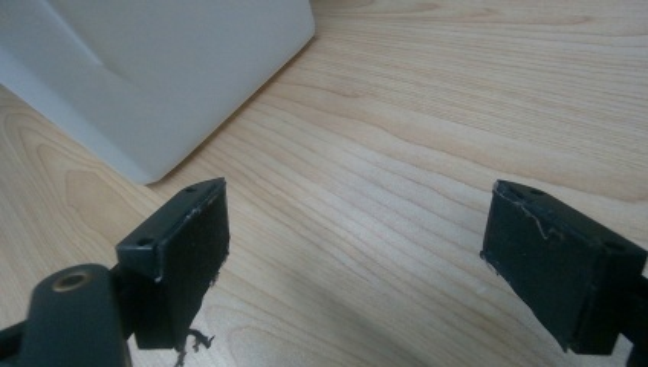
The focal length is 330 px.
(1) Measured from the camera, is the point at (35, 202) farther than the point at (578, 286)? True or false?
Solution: True
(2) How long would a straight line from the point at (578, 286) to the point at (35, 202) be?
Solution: About 27.1 cm
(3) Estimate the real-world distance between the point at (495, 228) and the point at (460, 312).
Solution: About 3.8 cm
